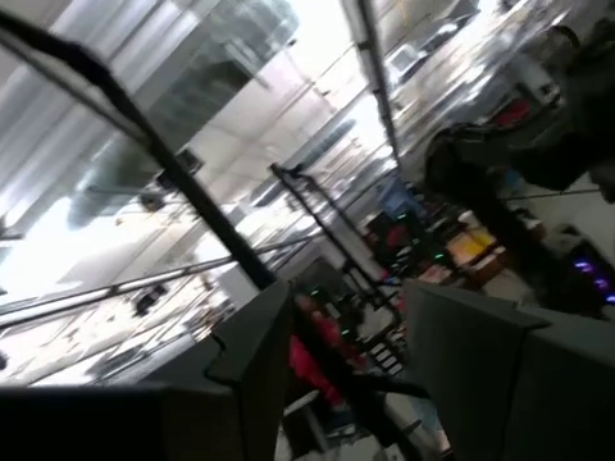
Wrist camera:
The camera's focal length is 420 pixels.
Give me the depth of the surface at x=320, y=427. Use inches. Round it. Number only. 94
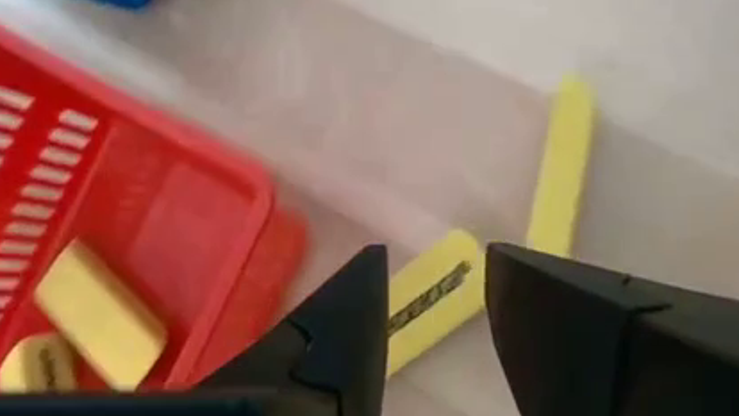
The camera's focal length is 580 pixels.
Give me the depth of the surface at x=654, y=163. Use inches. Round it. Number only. 6
